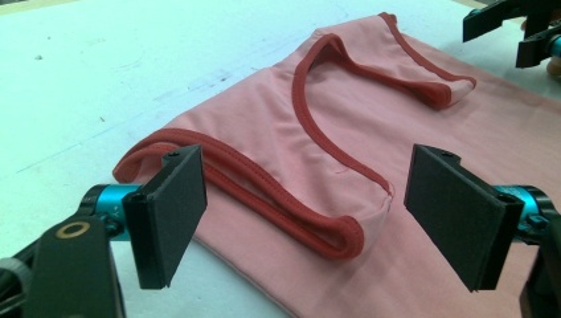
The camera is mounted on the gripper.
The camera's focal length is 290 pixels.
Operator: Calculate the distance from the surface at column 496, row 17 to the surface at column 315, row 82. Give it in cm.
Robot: Somewhere around 21.3 cm.
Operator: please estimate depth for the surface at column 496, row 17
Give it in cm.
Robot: 29.1 cm from the camera.
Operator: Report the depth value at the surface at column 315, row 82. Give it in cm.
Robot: Around 24.2 cm.
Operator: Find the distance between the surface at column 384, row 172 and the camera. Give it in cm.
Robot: Approximately 19.2 cm.
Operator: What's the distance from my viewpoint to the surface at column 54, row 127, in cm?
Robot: The surface at column 54, row 127 sits about 18.6 cm away.
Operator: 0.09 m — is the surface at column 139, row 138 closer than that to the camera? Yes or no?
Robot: No
